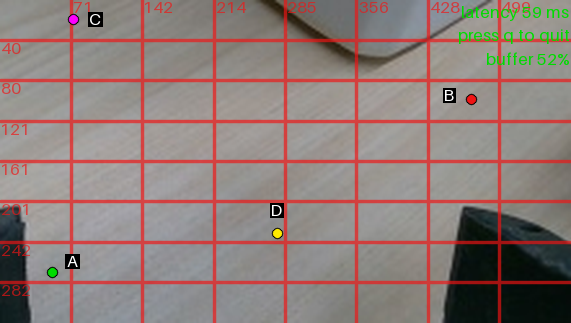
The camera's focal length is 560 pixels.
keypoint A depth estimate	127 millimeters
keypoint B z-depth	186 millimeters
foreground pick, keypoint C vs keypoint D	keypoint D
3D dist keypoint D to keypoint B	81 millimeters
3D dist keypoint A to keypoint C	94 millimeters
